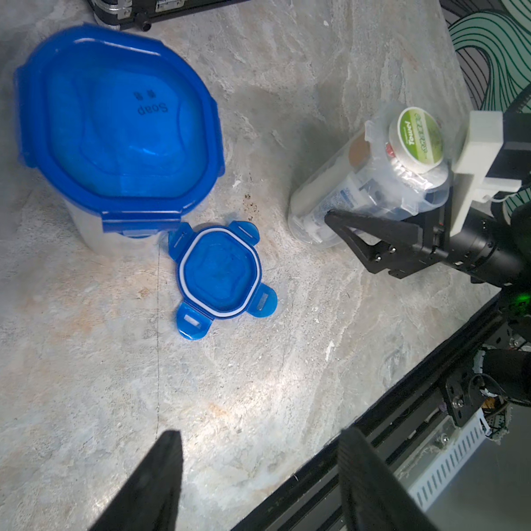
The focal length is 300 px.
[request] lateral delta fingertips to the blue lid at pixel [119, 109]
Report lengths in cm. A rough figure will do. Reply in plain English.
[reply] Measured sideways from the fingers, the position of the blue lid at pixel [119, 109] is 6 centimeters left.
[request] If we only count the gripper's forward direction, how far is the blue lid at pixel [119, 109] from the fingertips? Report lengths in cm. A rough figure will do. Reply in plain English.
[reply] In the gripper's forward direction, the gap from the tips to the blue lid at pixel [119, 109] measures 9 centimeters.
